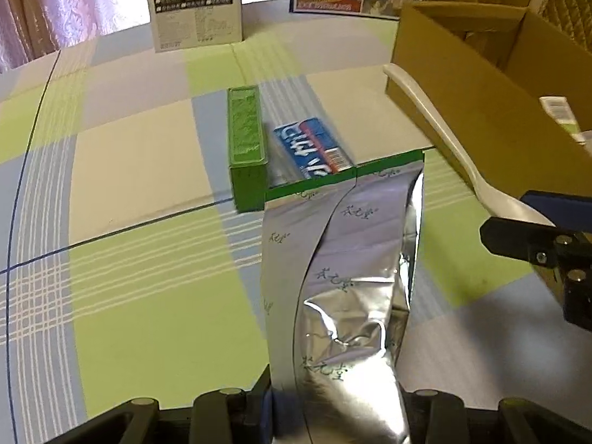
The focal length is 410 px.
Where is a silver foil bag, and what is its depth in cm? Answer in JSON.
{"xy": [349, 301], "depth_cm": 11.4}
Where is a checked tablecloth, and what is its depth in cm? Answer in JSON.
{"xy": [95, 236], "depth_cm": 32.6}
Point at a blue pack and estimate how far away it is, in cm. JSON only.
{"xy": [314, 147], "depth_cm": 35.9}
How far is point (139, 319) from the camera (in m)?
0.292
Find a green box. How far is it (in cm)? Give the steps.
Location: (248, 149)
Endpoints: (227, 150), (266, 147)
Apparent span = √((266 − 227)² + (150 − 147)²) = 39 px
Real span ≈ 3.2 cm
Depth = focal length × real span ÷ apparent span = 410 × 3.2 ÷ 39 = 33.6 cm
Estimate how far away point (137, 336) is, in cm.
28.5
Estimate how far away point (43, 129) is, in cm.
39.3
